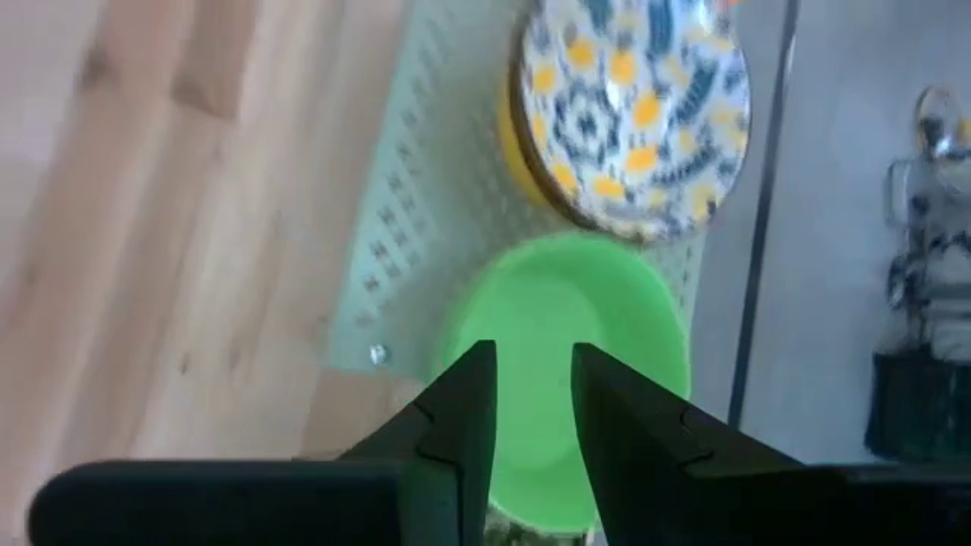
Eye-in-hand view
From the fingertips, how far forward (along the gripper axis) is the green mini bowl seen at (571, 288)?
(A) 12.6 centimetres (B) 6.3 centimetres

A

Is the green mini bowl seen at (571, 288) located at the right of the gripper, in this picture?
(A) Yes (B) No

A

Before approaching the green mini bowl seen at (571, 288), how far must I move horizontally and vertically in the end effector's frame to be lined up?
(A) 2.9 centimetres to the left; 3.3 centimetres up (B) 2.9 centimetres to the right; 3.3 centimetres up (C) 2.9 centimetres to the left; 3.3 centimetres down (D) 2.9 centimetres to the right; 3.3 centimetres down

D

